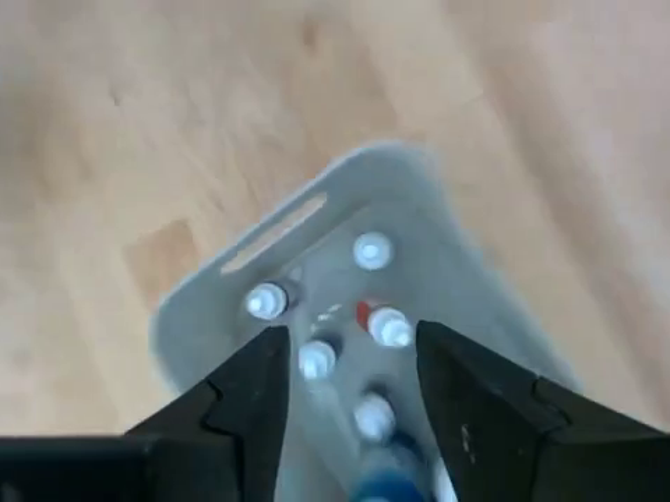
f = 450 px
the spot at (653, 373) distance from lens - 23 cm
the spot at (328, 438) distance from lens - 25 cm
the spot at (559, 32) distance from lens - 25 cm
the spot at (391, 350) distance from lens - 25 cm
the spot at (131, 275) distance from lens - 28 cm
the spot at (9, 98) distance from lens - 30 cm
